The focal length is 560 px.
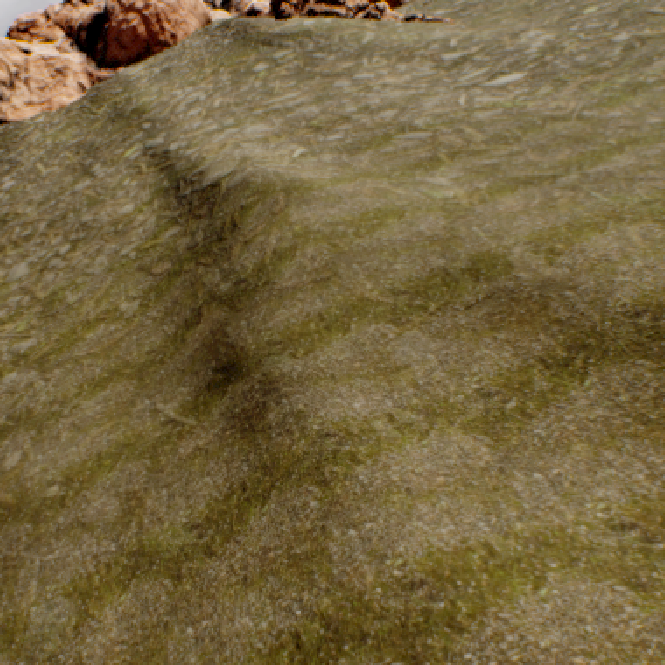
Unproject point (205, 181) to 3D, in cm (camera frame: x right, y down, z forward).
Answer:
(-477, -544, 2107)

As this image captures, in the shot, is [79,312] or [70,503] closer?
[70,503]

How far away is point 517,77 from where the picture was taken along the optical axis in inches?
955

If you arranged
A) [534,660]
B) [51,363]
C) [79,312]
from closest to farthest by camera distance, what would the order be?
[534,660]
[51,363]
[79,312]

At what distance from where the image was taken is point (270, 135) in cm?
2364

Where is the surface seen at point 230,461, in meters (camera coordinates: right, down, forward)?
(-2.04, 2.55, 10.62)

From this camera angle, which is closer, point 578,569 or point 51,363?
point 578,569

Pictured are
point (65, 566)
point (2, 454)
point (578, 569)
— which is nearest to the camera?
point (578, 569)

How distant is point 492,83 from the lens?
24616mm

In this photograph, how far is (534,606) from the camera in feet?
23.3

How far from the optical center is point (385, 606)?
291 inches

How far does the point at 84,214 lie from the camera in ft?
78.8

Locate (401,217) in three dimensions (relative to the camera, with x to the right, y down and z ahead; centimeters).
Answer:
(168, -286, 1541)

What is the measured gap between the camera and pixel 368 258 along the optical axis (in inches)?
559

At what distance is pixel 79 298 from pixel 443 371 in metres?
13.3

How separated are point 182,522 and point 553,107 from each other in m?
18.2

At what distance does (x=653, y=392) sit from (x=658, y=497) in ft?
6.68

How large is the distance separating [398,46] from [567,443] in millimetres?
26672

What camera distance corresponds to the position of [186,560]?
9203 millimetres

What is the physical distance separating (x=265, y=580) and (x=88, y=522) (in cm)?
466

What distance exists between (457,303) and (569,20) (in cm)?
2116

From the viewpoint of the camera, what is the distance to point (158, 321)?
16.0 meters

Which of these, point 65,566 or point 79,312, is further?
point 79,312
